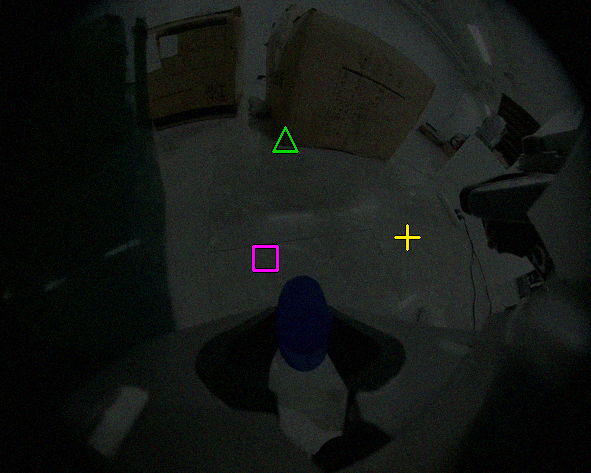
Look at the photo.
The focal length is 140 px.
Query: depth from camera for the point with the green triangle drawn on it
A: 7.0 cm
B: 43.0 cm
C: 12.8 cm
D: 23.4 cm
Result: B
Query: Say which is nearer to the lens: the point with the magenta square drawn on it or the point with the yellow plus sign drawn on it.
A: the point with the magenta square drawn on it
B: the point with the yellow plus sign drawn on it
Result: A
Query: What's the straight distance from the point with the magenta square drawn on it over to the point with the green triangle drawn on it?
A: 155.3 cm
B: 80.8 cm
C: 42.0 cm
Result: C
